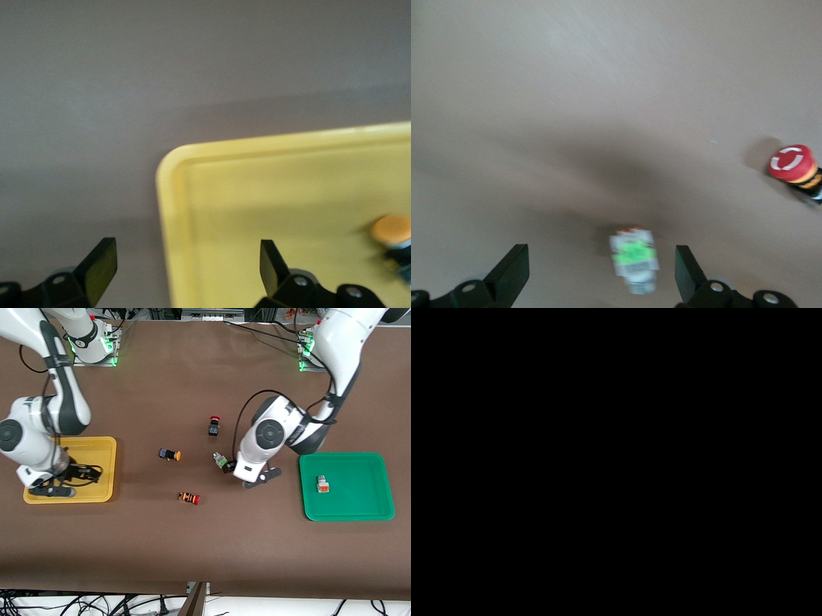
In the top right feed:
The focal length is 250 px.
**camera to the green-faced button at 632,259 distance pls
1. 249 mm
2. 169 mm**
1. 249 mm

**What would it take, sideways and vertically, for the arm to point at the green-faced button at 632,259?
1. left by 25 mm, then down by 48 mm
2. left by 25 mm, then up by 48 mm
3. right by 25 mm, then down by 48 mm
4. right by 25 mm, then up by 48 mm**
3. right by 25 mm, then down by 48 mm

